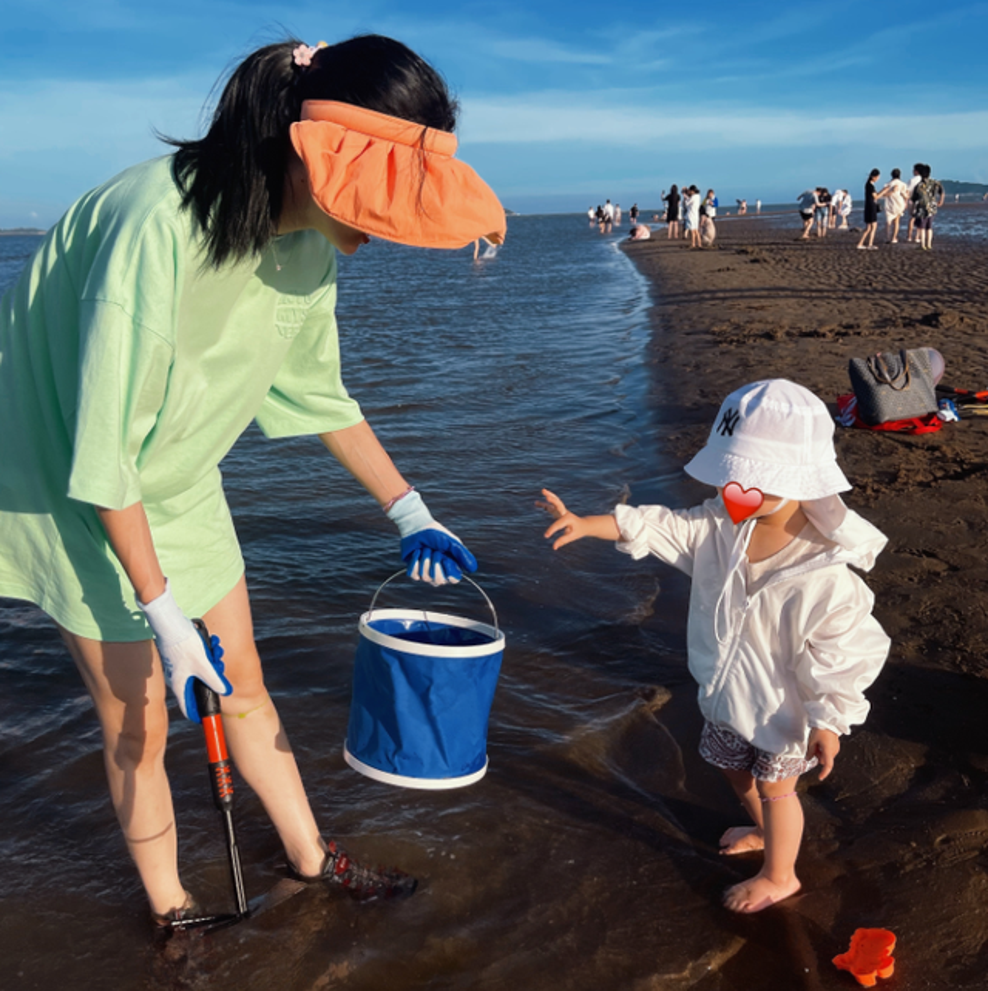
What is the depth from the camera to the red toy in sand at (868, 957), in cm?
227.3
